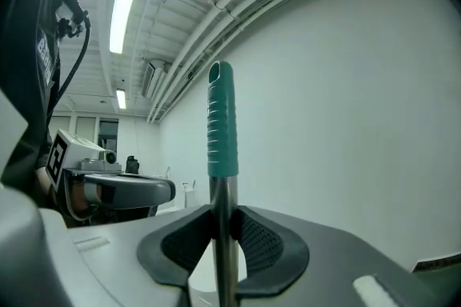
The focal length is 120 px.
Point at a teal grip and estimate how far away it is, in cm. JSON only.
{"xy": [221, 122], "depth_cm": 9.6}
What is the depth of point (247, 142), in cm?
111.8
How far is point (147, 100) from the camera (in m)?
2.963
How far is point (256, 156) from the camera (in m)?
1.039
